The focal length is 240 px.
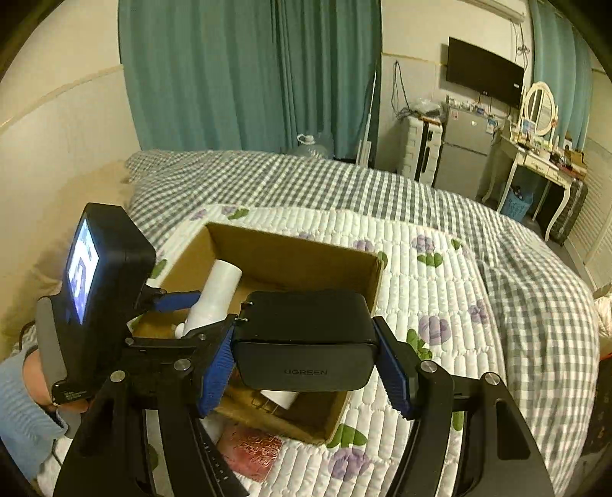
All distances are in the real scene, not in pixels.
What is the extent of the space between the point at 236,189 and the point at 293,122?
6.399 ft

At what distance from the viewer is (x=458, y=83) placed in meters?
1.222

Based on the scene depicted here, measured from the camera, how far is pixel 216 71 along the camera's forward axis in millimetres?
1052

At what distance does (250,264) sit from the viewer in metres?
0.322

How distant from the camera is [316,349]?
0.093 m

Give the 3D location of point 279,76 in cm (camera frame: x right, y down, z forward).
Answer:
(-25.1, -171.2, 174.9)

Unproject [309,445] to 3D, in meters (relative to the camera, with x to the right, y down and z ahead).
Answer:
(0.004, 0.213, 0.205)

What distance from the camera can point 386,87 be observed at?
1547 mm

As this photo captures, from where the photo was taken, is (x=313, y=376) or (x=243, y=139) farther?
(x=243, y=139)

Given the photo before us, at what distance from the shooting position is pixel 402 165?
1628 mm

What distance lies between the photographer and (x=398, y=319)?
28.2 centimetres

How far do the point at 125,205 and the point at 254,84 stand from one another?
5.561 ft

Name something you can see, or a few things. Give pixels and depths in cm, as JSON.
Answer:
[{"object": "black charger", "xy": [302, 336], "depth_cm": 9.5}, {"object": "red patterned packet", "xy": [251, 449], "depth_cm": 20.2}]

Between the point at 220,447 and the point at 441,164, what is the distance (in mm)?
1957

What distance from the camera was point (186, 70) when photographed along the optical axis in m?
0.868

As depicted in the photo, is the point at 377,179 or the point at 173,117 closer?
the point at 377,179

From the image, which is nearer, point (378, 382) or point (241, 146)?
point (378, 382)

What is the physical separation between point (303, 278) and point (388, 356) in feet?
0.731
